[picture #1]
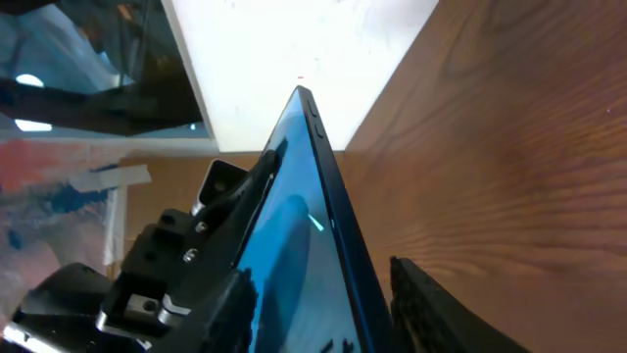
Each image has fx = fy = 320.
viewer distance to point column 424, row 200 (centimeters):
47.8
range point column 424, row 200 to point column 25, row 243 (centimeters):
88.9
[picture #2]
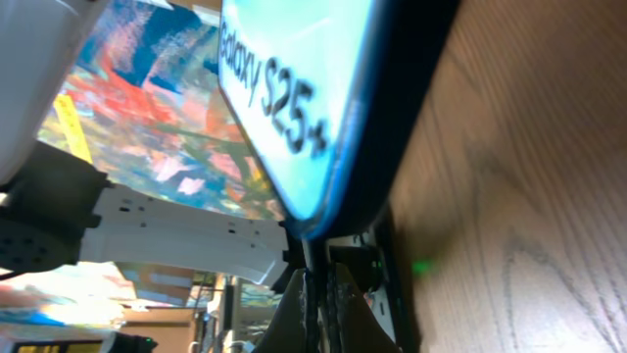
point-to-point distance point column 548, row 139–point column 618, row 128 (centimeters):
4.8
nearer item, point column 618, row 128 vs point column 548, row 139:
point column 618, row 128
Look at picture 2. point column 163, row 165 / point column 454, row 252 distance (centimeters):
109.8
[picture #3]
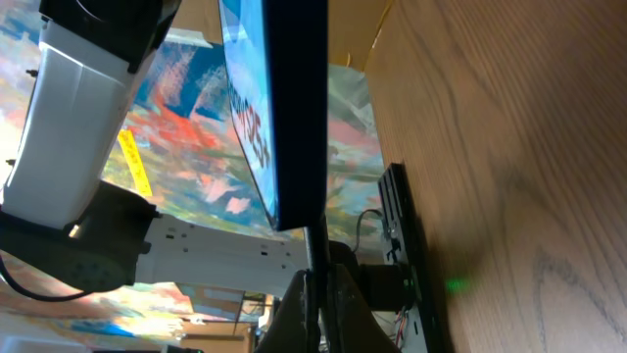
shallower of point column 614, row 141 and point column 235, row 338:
point column 614, row 141
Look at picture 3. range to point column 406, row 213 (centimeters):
49.0
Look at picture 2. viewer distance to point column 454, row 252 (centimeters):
34.6
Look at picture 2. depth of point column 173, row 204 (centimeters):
33.0
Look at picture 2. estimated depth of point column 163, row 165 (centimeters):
117.9
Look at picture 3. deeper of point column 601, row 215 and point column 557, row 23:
point column 557, row 23
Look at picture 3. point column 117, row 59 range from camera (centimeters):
20.4
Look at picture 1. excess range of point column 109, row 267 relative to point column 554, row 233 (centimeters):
49.0
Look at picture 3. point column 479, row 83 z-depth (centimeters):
38.1
